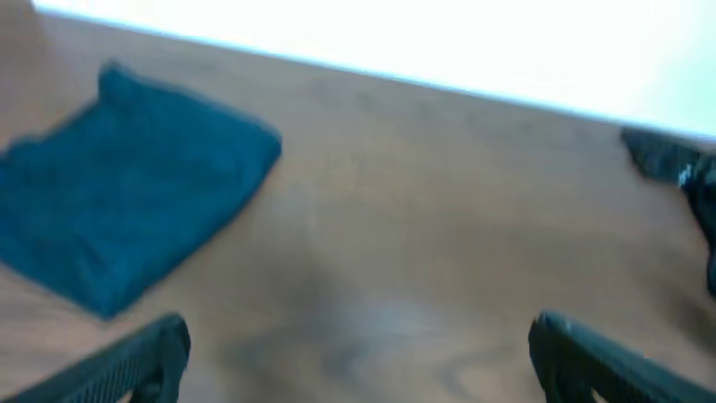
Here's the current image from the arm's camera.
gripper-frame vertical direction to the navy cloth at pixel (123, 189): down
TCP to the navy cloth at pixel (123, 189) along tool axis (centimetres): 29
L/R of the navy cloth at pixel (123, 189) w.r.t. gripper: left
